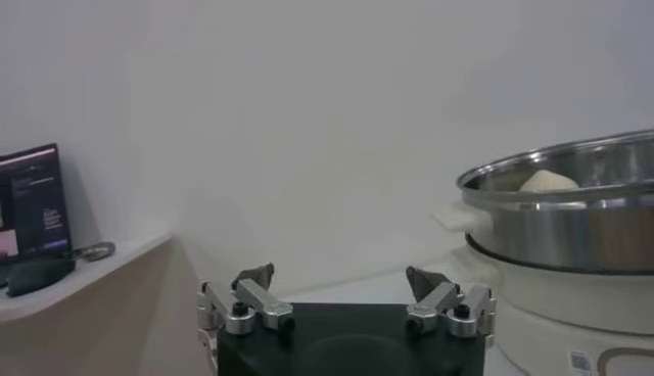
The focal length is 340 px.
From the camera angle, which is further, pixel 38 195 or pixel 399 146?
pixel 38 195

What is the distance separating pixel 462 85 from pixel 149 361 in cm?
101.5

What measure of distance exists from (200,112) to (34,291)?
443 millimetres

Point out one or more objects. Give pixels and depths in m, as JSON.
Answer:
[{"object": "steamer", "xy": [572, 219], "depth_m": 0.278}]

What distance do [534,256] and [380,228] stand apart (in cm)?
44.5

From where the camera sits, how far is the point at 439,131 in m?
0.703

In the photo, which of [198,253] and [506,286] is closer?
[506,286]

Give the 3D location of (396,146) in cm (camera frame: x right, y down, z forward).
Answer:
(14.6, -9.1, 72.0)

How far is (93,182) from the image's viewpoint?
2.675ft

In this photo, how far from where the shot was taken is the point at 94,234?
836 mm

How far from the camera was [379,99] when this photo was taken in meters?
0.709

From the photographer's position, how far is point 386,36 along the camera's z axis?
0.689 m

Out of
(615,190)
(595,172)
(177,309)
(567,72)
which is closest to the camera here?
(615,190)

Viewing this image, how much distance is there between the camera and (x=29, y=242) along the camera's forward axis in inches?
31.41

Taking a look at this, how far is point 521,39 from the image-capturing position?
654 millimetres

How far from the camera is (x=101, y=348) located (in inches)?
34.81

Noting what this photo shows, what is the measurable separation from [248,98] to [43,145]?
0.522 metres

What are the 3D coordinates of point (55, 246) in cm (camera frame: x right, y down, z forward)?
(-64.5, 13.5, 78.6)
